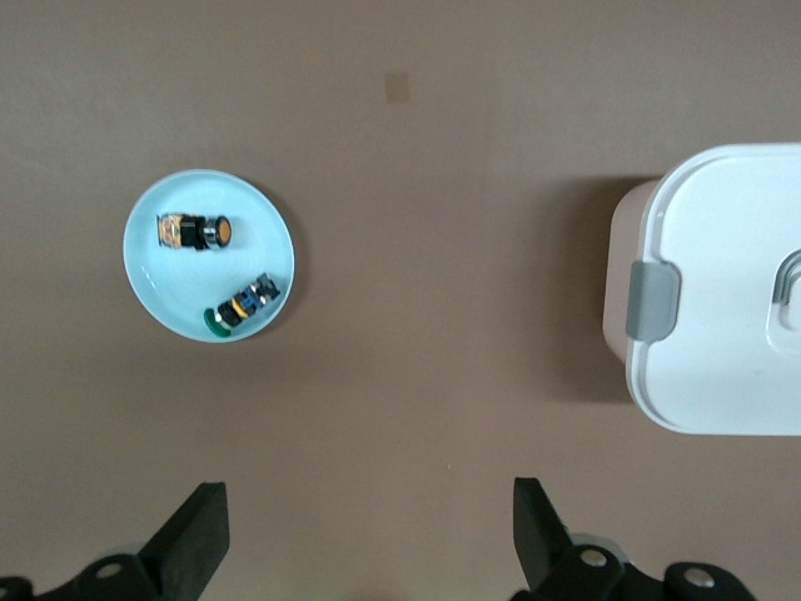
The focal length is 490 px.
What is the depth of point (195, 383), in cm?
56.9
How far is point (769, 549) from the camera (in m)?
0.604
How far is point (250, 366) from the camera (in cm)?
56.3
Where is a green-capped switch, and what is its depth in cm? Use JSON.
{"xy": [243, 308], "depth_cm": 51.0}
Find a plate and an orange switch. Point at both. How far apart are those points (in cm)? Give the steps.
Plate: pixel (162, 278), depth ≈ 53.7 cm
Orange switch: pixel (197, 231), depth ≈ 49.6 cm
Difference in the image plane ≈ 7.3 cm
Depth difference = 53.7 - 49.6 = 4.1 cm
Distance = √(difference in the image plane² + depth difference²) = √(7.3² + 4.1²) = 8.4 cm
